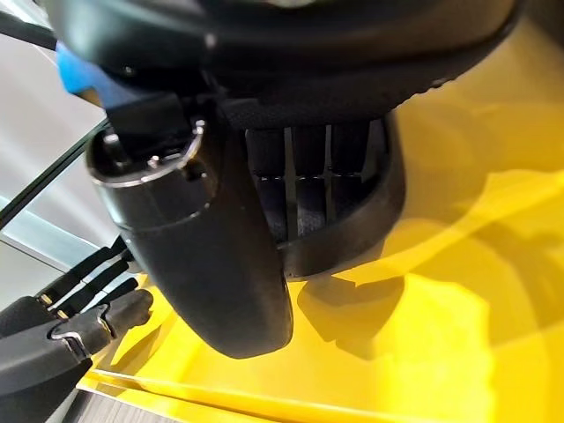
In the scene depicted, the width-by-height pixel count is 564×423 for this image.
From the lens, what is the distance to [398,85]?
5.6 centimetres

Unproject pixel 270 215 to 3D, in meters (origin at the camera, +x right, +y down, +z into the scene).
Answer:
(-0.005, -0.002, 0.118)

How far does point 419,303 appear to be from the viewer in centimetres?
12.0

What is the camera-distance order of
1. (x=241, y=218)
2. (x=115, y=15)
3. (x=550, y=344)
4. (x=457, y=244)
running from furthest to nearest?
1. (x=457, y=244)
2. (x=550, y=344)
3. (x=241, y=218)
4. (x=115, y=15)

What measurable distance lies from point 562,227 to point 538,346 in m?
0.05

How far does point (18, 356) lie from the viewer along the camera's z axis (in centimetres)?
16.3

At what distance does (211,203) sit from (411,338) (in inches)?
4.18

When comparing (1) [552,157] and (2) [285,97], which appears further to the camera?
(1) [552,157]

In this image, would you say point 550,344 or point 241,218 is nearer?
point 241,218

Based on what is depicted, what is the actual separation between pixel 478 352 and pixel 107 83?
0.453 feet

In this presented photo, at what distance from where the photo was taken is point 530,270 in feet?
0.34

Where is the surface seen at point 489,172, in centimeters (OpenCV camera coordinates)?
(10.8, -2.5, 13.8)

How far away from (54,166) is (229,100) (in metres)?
0.64

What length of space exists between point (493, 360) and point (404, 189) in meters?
0.07

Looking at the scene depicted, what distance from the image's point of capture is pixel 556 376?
83mm

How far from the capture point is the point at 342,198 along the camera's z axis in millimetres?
112

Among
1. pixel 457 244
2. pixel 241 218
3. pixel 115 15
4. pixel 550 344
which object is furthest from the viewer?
pixel 457 244

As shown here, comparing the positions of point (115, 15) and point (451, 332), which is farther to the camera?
point (451, 332)

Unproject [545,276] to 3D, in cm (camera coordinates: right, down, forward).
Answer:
(9.9, 2.1, 9.9)

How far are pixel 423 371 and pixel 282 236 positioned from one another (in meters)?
0.08

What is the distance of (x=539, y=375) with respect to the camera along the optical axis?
0.283 ft

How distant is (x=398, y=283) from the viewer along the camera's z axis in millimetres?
129

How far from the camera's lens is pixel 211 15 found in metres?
0.04
